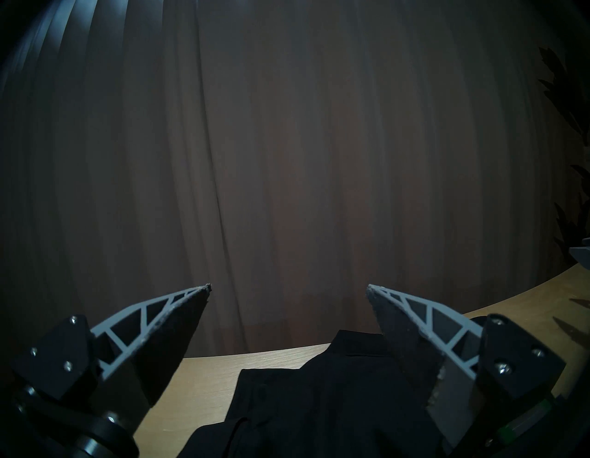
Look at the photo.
The surface at (373, 355) closer than 10 centimeters to the lens? Yes or no?
Answer:
No.
If I'm looking through this camera, how far away is the surface at (310, 154) (cm)?
Answer:
82.1 centimeters.
Range to the surface at (454, 198) (cm)?
Answer:
82.3 centimeters.
